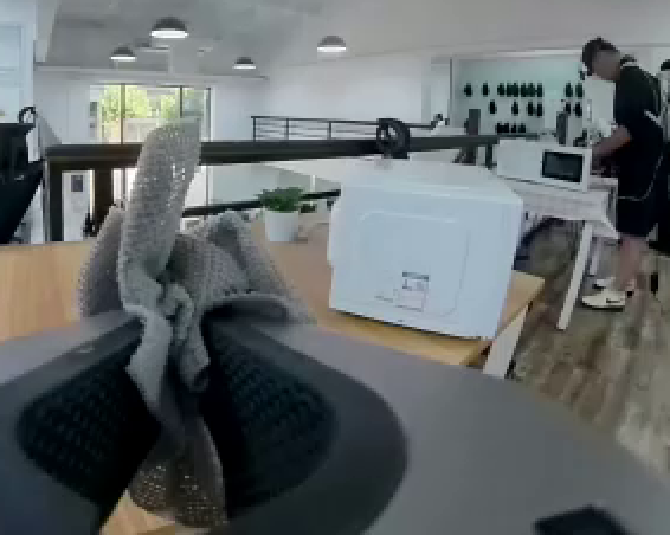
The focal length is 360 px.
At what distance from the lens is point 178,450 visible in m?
0.11

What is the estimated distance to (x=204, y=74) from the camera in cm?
556.0

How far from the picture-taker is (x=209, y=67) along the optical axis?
558.7cm

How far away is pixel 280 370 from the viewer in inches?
3.26

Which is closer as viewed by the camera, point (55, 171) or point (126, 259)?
point (126, 259)

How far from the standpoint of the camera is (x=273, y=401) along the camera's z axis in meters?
0.09

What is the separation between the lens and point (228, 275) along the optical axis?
10.6cm

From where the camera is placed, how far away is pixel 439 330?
0.70m

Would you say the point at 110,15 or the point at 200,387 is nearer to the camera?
the point at 200,387

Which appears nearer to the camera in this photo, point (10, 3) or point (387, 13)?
point (10, 3)

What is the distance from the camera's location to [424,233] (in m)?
0.65

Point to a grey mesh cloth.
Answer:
(166, 268)

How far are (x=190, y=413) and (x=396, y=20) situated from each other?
6728 mm

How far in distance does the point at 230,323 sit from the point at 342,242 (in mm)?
597

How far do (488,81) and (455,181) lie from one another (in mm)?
5735

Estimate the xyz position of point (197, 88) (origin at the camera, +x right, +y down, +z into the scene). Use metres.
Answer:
(-2.345, -3.155, 5.585)

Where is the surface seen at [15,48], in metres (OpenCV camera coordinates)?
(-4.272, -2.783, 2.930)

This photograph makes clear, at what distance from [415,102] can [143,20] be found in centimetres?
502.1
